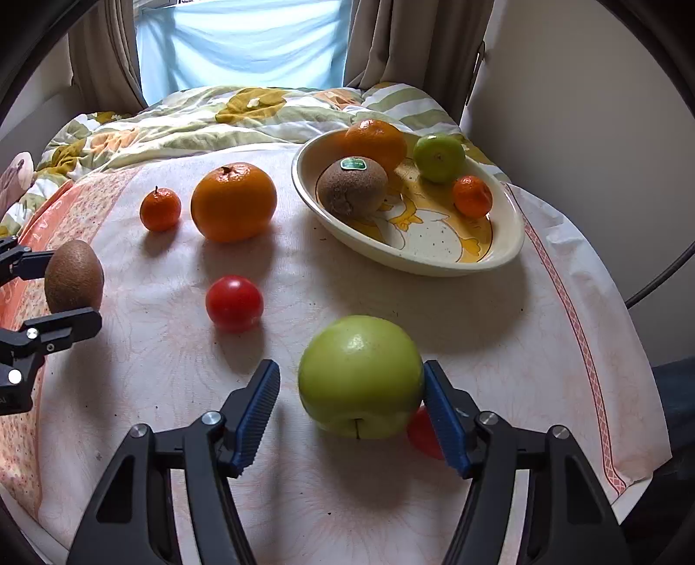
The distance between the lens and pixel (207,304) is 129 millimetres.
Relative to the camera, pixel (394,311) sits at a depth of 162 millimetres.
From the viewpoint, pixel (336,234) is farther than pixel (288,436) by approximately 46 millimetres.
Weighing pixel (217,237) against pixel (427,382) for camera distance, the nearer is pixel (427,382).
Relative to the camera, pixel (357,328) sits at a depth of 103 millimetres.
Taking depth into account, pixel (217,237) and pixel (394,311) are 123 millimetres apart.
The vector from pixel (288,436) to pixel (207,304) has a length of 80 millimetres.
